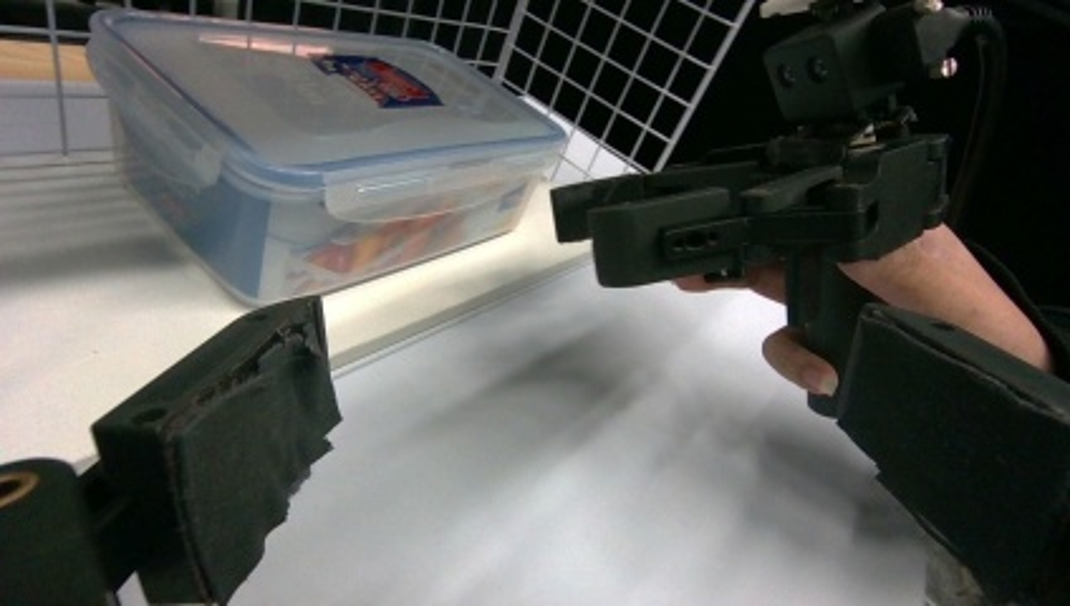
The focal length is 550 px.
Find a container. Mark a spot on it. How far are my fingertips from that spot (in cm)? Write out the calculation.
Where the fingertips would meet: at (581, 339), depth ≈ 11.4 cm
Container: at (316, 140), depth ≈ 19.9 cm
Ahead = object depth − fingertip depth = 19.9 − 11.4 = 8.5 cm
Right of the fingertips ≈ -8.9 cm
Down from the fingertips ≈ -6.7 cm
Straight-line distance = √(ahead² + right² + down²) = √(8.5² + (-8.9)² + (-6.7)²) = 14.0 cm
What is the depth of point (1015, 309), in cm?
20.6
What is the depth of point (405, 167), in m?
0.217
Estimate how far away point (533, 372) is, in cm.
27.6
